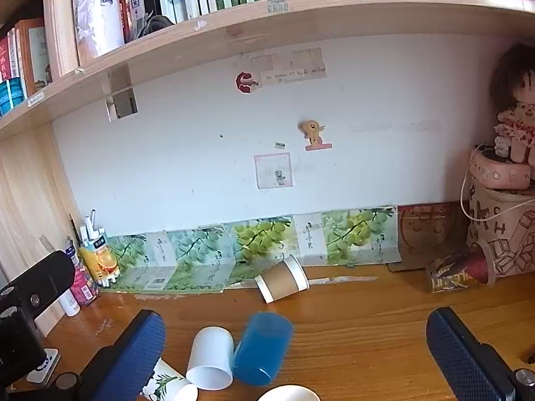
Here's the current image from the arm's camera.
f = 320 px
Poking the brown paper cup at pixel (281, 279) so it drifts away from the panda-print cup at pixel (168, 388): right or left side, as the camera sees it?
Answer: Left
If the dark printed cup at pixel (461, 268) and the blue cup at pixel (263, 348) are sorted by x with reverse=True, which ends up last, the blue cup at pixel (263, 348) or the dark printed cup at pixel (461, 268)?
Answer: The blue cup
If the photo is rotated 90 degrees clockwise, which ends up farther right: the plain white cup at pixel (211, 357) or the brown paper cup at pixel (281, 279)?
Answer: The brown paper cup
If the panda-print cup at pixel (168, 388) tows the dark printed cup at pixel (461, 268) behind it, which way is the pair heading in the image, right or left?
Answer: Left
